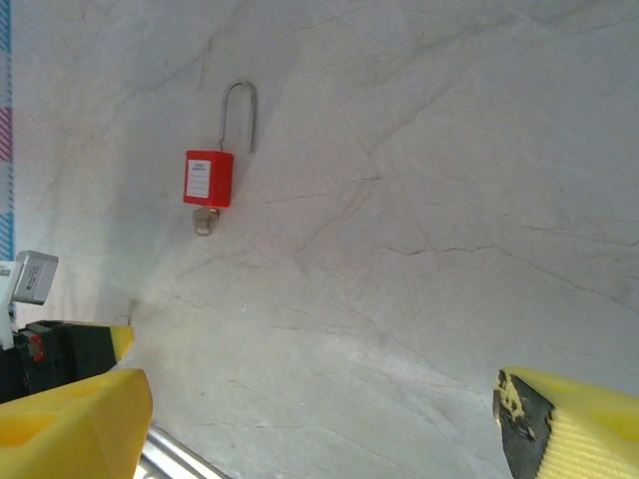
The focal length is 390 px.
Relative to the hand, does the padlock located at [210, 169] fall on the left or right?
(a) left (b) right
(a) left
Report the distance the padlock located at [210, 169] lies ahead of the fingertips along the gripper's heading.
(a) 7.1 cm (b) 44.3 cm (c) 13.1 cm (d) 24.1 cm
(d) 24.1 cm
